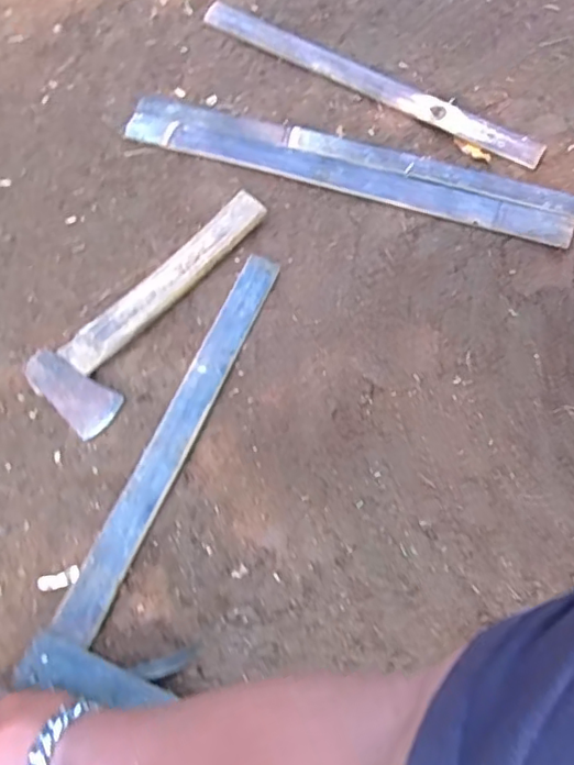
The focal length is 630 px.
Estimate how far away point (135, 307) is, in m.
0.574
